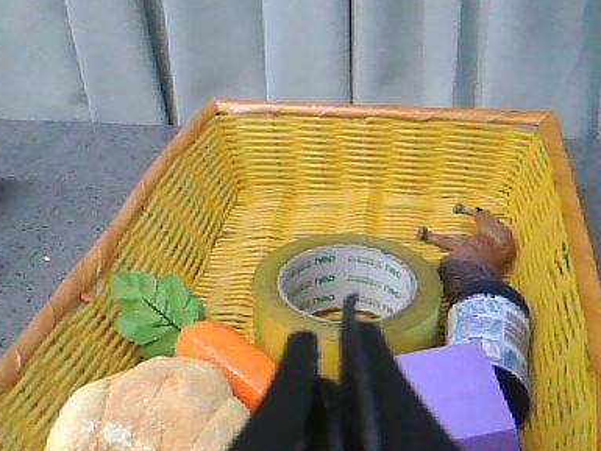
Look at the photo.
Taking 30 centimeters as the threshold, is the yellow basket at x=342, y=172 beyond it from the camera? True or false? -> true
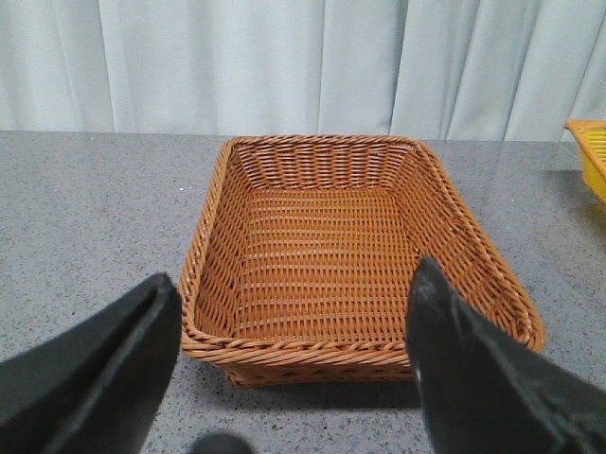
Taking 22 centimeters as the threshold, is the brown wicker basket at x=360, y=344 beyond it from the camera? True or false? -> true
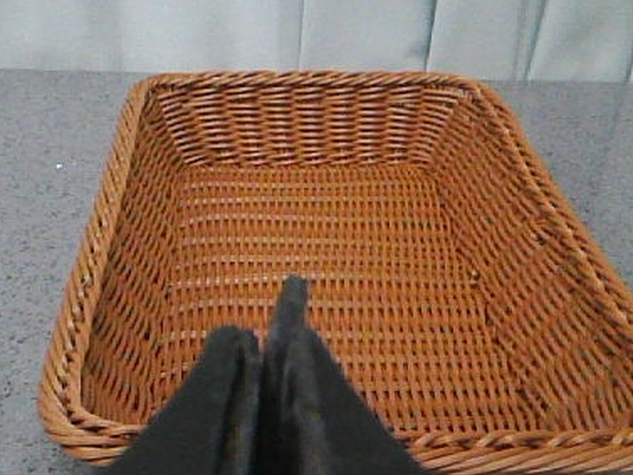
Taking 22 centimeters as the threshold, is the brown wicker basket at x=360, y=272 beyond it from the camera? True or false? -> true
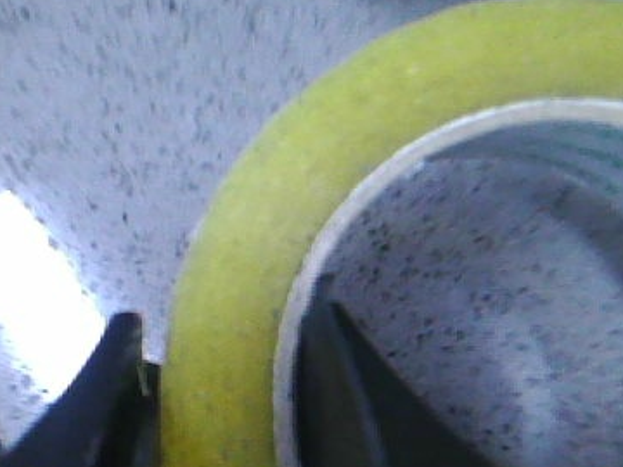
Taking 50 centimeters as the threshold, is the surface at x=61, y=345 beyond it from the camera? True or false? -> false
